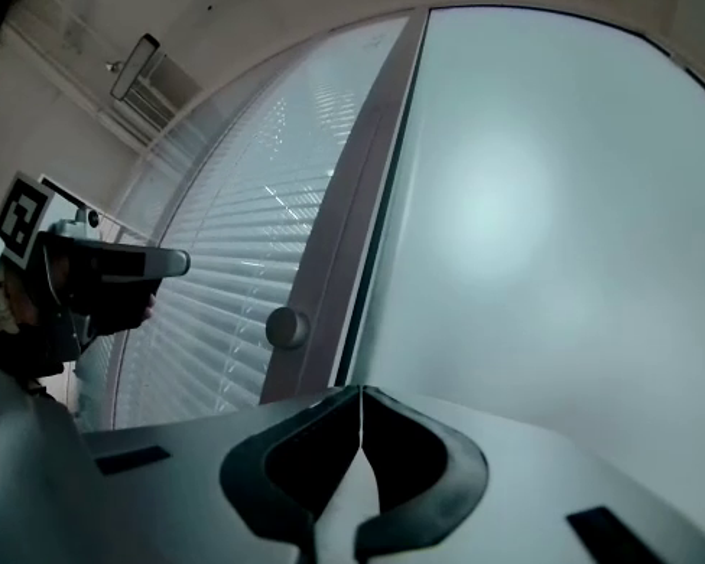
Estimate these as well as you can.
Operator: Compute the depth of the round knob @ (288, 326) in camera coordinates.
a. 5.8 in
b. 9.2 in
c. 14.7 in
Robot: a.
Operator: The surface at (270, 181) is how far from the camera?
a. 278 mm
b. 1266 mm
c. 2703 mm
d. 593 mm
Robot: a.
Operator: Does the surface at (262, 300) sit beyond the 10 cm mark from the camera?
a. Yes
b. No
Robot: a.
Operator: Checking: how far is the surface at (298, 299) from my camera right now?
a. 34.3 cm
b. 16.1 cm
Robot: b.
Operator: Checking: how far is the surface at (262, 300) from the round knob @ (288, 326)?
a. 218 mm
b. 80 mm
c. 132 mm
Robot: b.
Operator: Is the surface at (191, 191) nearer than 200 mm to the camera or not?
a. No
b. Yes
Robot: a.
